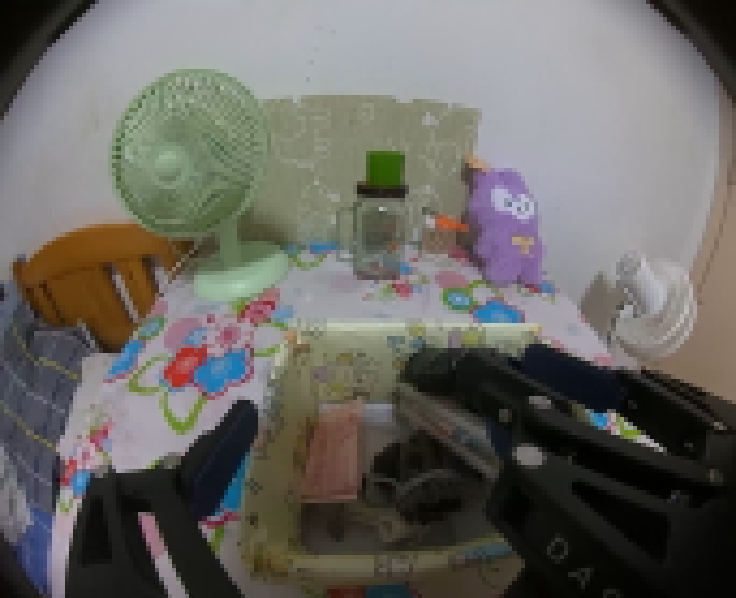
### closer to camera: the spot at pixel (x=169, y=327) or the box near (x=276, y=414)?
the box near (x=276, y=414)

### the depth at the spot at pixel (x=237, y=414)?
around 0.094 m

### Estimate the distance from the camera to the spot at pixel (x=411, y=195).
around 0.487 m

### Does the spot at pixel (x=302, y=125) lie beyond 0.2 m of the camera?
yes

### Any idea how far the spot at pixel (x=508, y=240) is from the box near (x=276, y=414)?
around 0.421 m

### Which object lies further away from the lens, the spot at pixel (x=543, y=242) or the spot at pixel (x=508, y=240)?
the spot at pixel (x=543, y=242)

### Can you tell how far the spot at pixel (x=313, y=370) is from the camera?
around 0.213 m

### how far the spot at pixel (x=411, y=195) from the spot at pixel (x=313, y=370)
around 0.405 m

